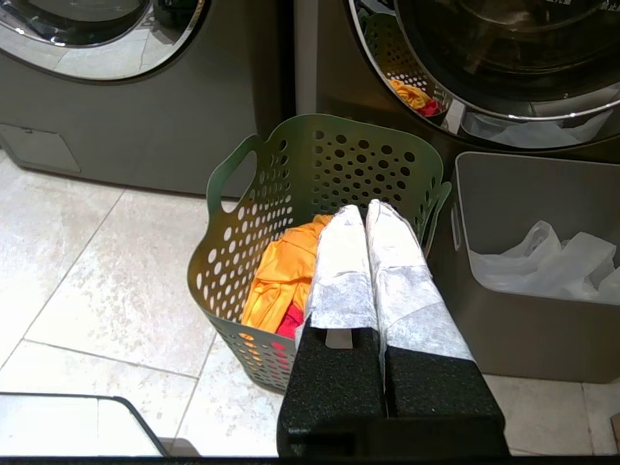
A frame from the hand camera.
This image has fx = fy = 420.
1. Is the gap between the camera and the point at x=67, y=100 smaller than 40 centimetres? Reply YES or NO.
NO
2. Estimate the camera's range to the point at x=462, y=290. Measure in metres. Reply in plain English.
Relative to the camera, the point at x=462, y=290 sits at a depth of 0.551 metres.
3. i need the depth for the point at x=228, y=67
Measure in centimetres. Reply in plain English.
The distance between the lens and the point at x=228, y=67 is 70.8 centimetres.
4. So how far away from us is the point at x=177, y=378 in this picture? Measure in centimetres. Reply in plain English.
The depth of the point at x=177, y=378 is 72.7 centimetres.
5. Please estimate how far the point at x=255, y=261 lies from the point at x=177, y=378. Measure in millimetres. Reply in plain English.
The Euclidean distance from the point at x=255, y=261 to the point at x=177, y=378 measures 246 millimetres.
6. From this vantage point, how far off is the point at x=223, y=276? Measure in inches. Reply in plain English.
The point at x=223, y=276 is at a depth of 23.9 inches.
